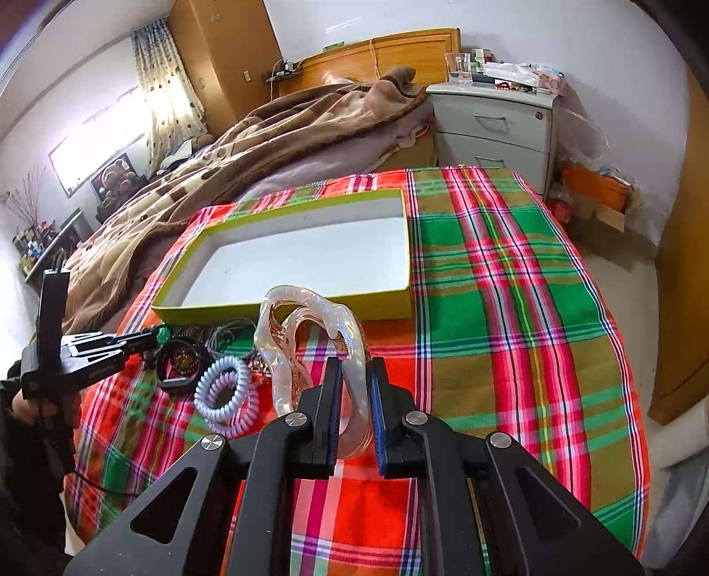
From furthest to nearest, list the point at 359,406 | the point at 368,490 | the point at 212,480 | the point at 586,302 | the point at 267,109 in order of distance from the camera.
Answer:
the point at 267,109, the point at 586,302, the point at 368,490, the point at 359,406, the point at 212,480

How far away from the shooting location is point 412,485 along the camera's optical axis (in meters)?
0.13

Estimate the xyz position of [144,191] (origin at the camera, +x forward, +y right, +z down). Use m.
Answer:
(1.153, -1.208, -0.616)

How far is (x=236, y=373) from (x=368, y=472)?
0.392ft

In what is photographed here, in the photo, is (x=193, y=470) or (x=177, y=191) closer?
(x=193, y=470)

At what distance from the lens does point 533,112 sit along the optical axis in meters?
0.49

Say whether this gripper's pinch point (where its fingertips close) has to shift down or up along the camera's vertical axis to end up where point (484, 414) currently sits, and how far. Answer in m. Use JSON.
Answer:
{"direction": "down", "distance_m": 0.036}

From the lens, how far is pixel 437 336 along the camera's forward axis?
191 millimetres

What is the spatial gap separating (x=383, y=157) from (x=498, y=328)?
2.280 ft

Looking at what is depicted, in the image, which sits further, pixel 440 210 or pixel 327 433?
pixel 440 210

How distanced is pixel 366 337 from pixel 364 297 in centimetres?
3.4

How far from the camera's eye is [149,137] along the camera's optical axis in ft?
5.10

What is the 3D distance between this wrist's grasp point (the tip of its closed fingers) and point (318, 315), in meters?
0.03

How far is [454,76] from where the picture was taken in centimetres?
60.3

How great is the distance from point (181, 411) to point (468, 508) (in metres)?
0.24

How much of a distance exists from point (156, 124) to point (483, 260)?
273.2cm

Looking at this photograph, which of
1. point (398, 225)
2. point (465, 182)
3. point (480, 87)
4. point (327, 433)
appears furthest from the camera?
point (480, 87)

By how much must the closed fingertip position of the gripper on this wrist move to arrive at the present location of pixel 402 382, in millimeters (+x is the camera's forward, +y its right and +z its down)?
(45, 32, 20)

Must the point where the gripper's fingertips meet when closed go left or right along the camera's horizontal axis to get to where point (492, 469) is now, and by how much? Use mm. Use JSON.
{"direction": "right", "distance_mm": 36}

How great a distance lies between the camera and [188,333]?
0.26 m

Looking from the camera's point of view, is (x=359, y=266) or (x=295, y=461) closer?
(x=295, y=461)

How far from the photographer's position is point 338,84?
108.0 centimetres

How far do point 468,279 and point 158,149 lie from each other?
2673mm

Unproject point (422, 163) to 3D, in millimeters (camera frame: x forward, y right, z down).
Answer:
(823, 234, -454)

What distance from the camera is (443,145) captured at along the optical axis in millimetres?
781

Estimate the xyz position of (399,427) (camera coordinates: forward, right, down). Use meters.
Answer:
(0.075, 0.014, 0.039)

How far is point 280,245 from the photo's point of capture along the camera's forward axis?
12.30 inches
